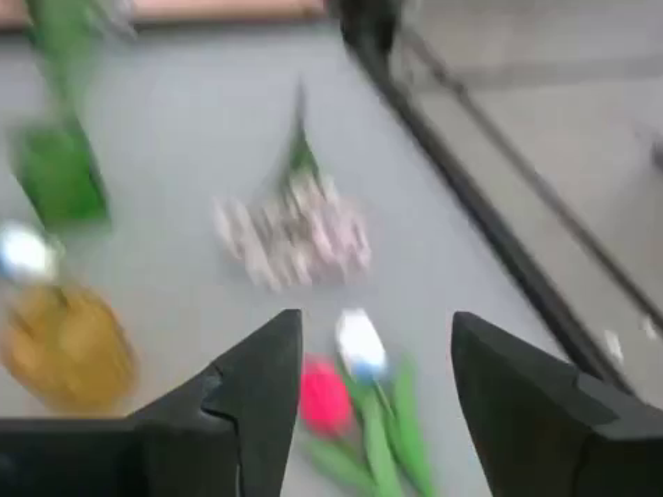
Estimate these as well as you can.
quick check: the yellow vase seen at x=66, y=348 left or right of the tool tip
Looks like left.
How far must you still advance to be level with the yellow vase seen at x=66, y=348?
4.2 inches from the fingertips.
